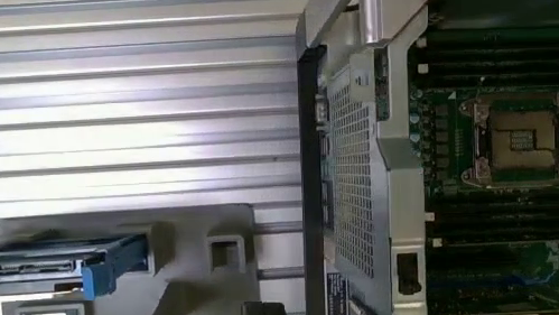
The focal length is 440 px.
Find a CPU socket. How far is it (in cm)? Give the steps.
Position in the image: (523, 140)
Edges: (520, 94), (522, 186)
Apparent size = √((522 − 520)² + (186 − 94)²) = 92 px
Physical size ≈ 7.5 cm
Depth = focal length × physical size / apparent size = 440 × 7.5 / 92 = 35.9 cm
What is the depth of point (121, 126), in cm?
37.3
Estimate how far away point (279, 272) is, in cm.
37.8
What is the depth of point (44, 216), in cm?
37.2
